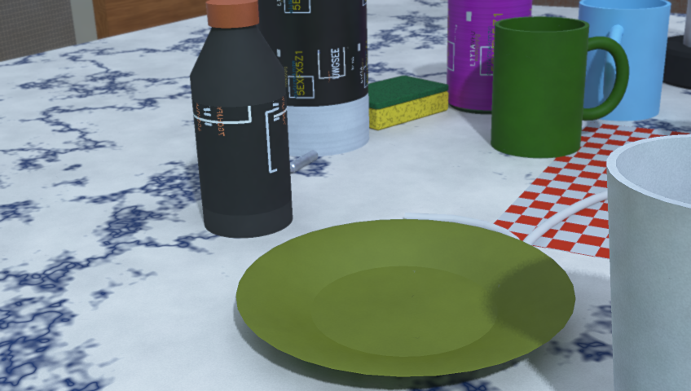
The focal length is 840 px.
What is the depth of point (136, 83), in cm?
90.6
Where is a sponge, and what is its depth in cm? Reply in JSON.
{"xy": [404, 100], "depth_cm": 72.4}
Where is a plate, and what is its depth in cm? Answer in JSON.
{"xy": [405, 297], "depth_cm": 42.6}
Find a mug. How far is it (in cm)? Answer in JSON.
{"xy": [546, 85], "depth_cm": 61.3}
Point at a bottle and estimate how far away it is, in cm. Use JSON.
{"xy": [240, 125], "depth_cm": 48.6}
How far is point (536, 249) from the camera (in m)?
0.444
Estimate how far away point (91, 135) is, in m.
0.726
